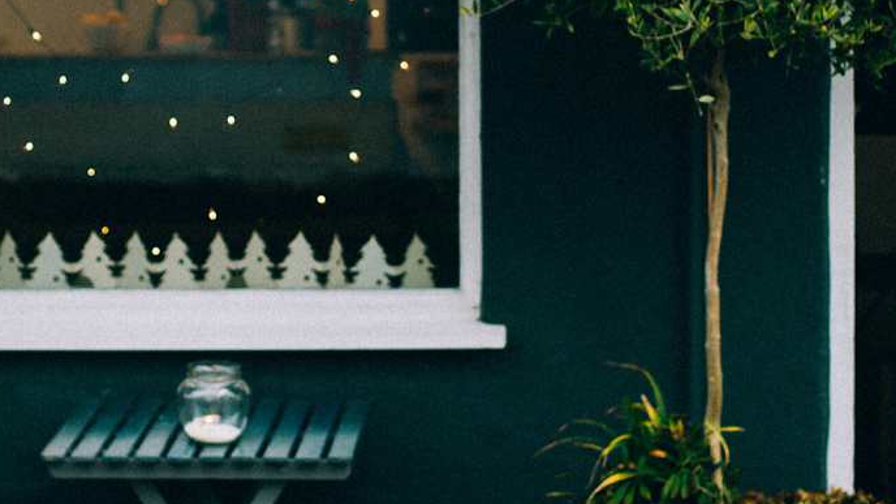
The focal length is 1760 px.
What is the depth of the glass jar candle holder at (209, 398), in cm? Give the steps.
Edges: (214, 362), (214, 444)
True size ≈ 21.7 cm
Apparent size = 444 - 362 = 82 px
Distance from the camera = focal length · true size / apparent size = 1760 · 21.7 / 82 = 465.8 cm
